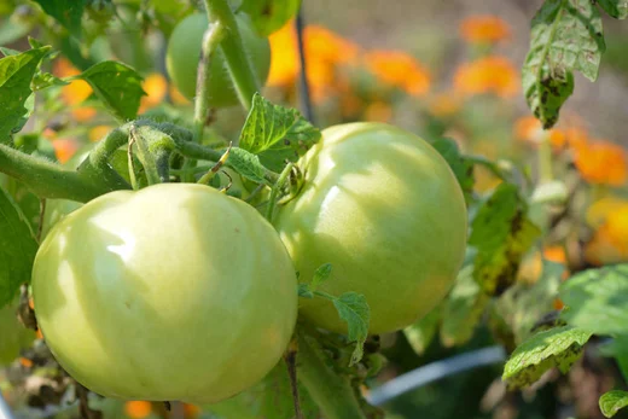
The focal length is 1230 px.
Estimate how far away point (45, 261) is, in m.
0.385
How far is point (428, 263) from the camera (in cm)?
42.2
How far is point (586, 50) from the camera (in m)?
0.471
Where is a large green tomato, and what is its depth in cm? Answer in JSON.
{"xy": [164, 295], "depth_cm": 36.7}
